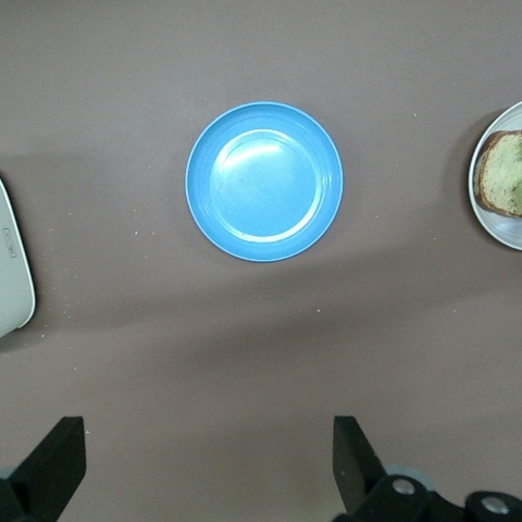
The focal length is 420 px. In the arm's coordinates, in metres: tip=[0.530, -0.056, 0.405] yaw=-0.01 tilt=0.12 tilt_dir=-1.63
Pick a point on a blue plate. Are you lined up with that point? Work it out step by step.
Blue plate: pixel (263, 173)
Where the gripper would land: (231, 250)
Error right in the picture ≈ 0.044 m
Error up in the picture ≈ 0.097 m
Picture right, in the arm's axes = (cos(yaw), sin(yaw)) = (cos(-0.01), sin(-0.01)) = (1.000, -0.010)
Picture up, in the arm's axes = (-sin(yaw), cos(yaw)) = (0.010, 1.000)
Move = error right · picture right + error up · picture up = 0.044 · (1.000, -0.010) + 0.097 · (0.010, 1.000) = (0.045, 0.097) m
New position = tip + move = (0.530, -0.056) + (0.045, 0.097) = (0.575, 0.041) m
Distance to move = √(0.045² + 0.097²) = 0.107 m
Lined up (within 0.02 m)? 0.107 ≥ 0.02, so no
